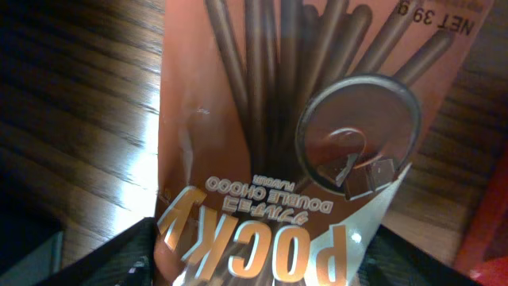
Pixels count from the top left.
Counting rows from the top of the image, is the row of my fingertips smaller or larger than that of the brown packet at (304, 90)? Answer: Larger.
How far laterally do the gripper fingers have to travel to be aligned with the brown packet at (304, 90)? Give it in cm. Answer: Right: 1.4 cm.
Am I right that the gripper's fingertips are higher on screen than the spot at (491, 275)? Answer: Yes.
